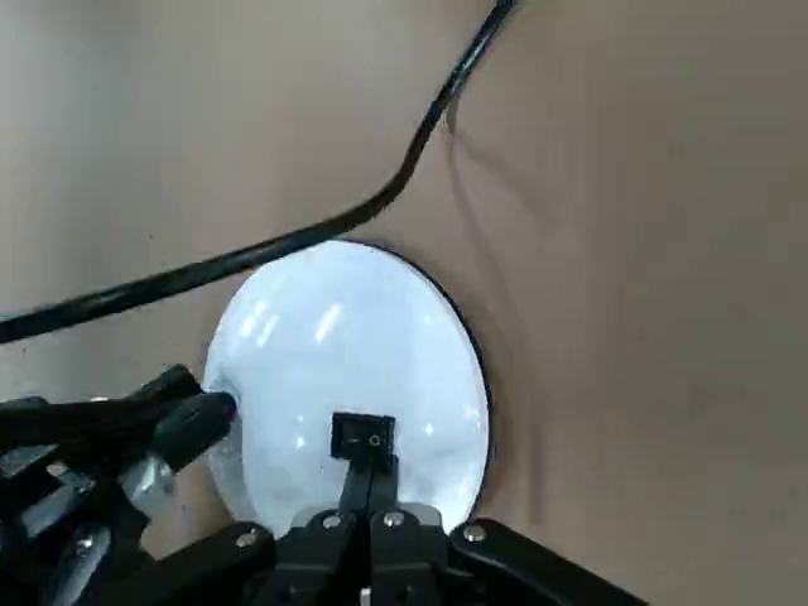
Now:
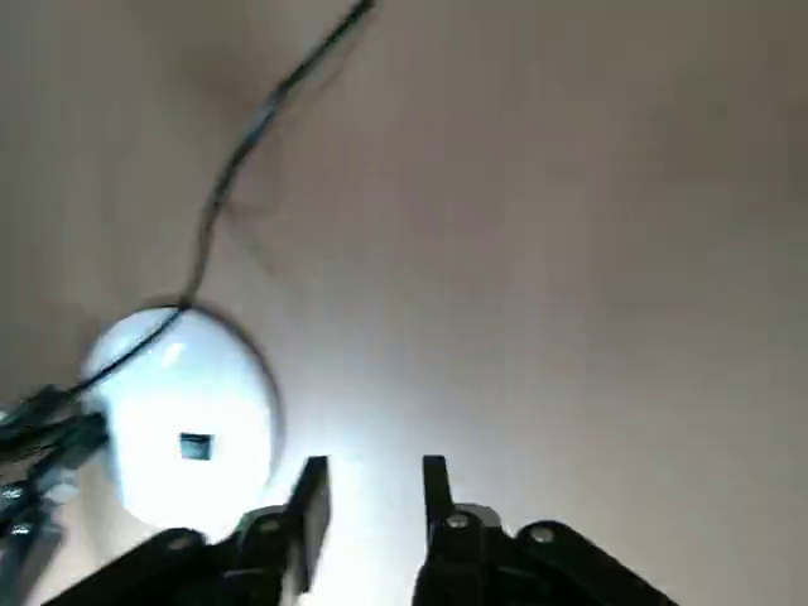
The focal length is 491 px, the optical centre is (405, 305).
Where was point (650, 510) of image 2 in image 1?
out of view
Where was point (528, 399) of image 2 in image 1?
out of view
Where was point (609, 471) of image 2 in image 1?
out of view
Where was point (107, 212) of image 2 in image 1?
[302, 163]
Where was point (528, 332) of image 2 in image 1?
out of view
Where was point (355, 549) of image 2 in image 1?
out of view
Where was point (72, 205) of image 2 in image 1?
[255, 160]
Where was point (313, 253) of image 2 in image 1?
[651, 187]
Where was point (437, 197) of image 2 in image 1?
out of view
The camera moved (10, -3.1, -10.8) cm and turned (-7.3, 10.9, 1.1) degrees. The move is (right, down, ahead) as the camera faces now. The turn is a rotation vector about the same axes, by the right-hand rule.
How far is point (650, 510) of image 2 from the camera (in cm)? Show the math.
Match in image 1: out of view, so can't triangulate
Estimated depth ≈ 23.9 cm
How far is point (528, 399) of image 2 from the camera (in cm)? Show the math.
Match in image 1: out of view, so can't triangulate
Estimated depth ≈ 25.0 cm
